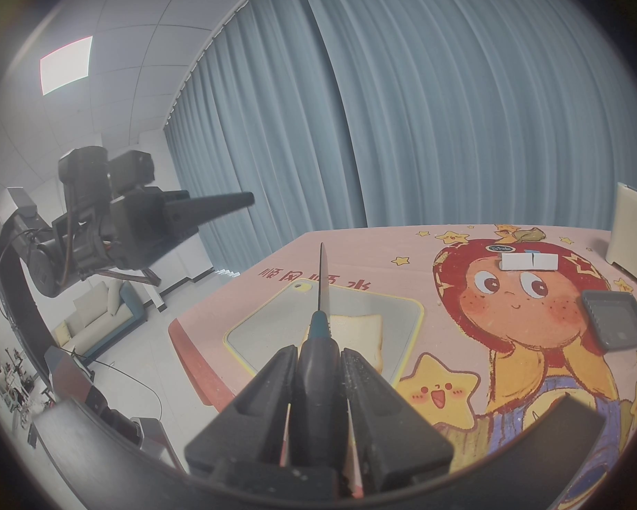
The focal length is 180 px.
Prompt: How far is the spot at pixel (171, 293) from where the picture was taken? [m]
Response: 2.742 meters

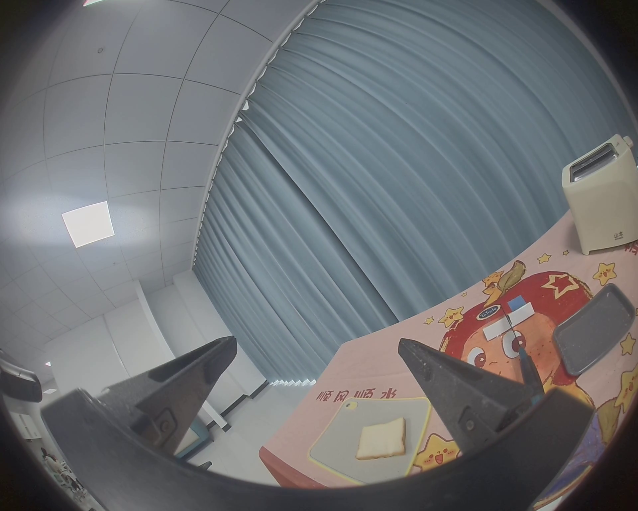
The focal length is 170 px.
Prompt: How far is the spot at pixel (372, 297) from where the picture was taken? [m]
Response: 1.155 meters

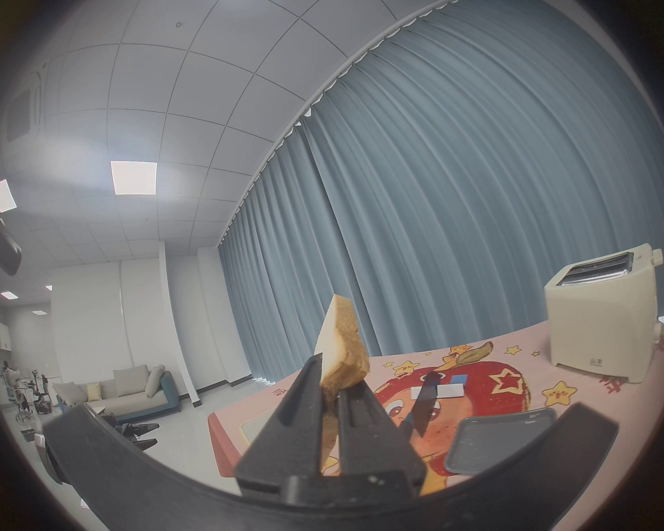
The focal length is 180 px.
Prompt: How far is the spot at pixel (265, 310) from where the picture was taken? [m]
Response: 2.261 meters

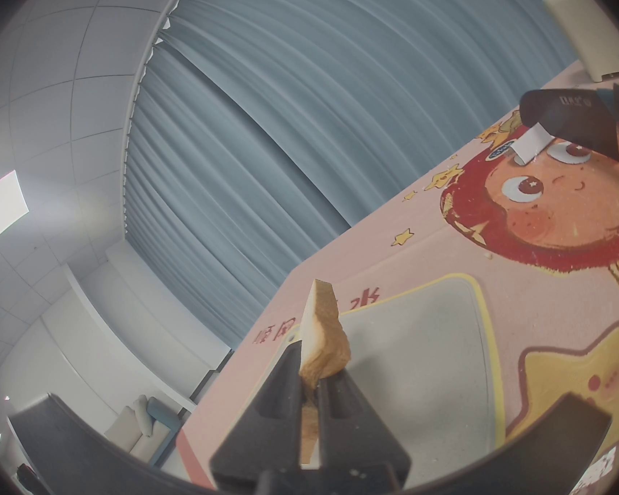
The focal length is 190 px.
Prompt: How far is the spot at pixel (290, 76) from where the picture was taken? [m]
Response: 0.762 meters

